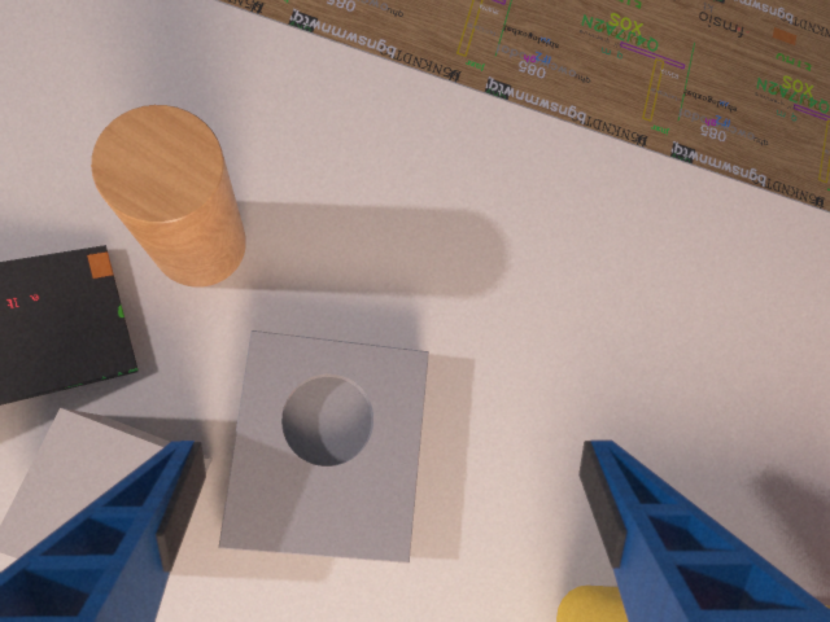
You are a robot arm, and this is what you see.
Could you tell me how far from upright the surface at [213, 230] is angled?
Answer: ~0°
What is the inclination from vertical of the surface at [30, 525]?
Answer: ~90°
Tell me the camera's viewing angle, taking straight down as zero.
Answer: ~15°
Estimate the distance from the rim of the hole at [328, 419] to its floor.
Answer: ~0.4 inches
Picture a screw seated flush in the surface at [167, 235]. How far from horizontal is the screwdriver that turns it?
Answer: ~0°
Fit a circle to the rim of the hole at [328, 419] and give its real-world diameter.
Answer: ~1.3 inches
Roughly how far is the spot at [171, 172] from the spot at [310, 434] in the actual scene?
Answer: ~4.4 inches
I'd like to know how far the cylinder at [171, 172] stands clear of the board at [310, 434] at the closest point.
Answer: ~1.0 inches
